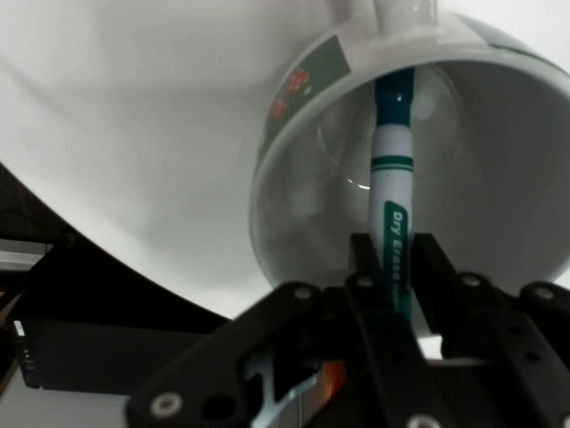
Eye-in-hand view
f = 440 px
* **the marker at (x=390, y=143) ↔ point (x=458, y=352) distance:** 8.4 cm
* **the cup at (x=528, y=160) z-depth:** 16.7 cm
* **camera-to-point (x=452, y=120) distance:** 20.9 cm
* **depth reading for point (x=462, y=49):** 10.9 cm
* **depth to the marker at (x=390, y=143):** 17.0 cm
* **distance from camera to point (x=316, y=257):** 19.8 cm
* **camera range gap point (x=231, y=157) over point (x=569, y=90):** 12.5 cm
